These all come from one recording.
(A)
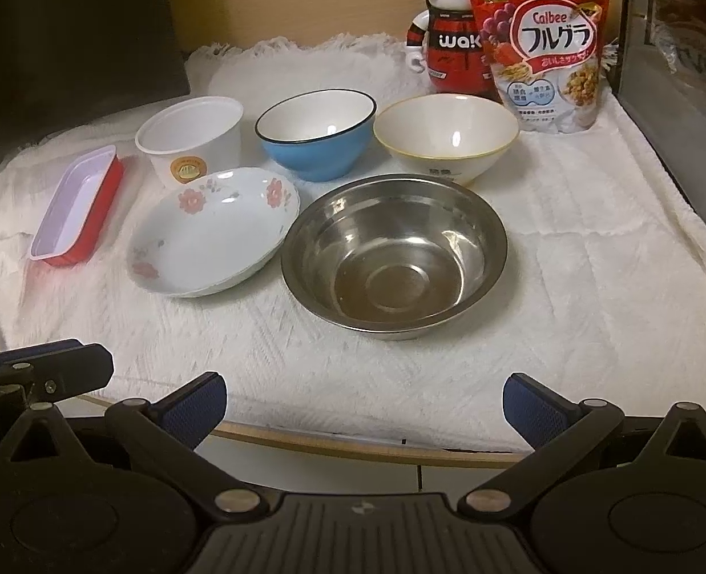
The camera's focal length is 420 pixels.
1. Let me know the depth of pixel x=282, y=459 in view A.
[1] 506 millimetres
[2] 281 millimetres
[2]
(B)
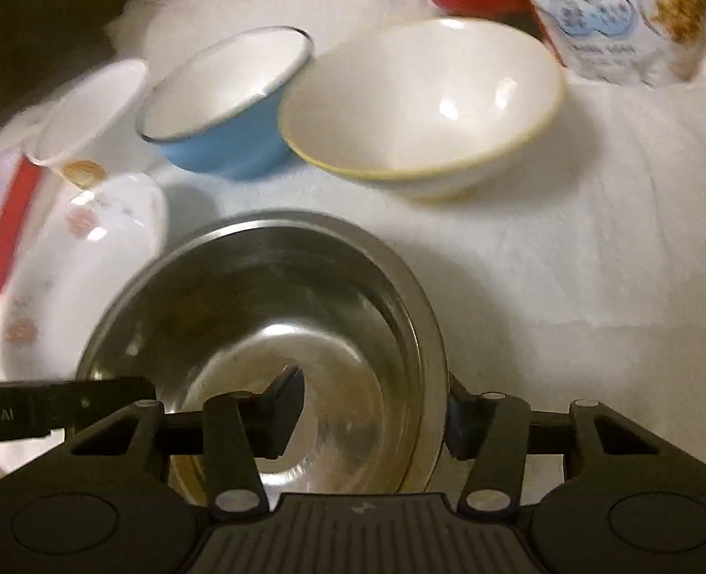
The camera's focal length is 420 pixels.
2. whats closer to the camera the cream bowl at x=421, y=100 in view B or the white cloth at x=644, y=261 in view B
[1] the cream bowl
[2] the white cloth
[2]
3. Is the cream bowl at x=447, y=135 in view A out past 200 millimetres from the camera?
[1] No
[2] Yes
[2]
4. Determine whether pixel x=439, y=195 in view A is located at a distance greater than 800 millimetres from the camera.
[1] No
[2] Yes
[1]
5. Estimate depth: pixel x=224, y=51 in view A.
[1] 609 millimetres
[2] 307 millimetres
[1]
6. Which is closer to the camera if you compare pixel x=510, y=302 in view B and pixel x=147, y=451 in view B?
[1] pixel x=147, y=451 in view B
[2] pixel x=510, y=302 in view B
[1]
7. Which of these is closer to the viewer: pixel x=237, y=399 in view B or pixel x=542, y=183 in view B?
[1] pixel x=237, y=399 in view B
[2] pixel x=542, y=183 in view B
[1]
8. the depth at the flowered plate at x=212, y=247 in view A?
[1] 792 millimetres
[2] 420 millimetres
[2]
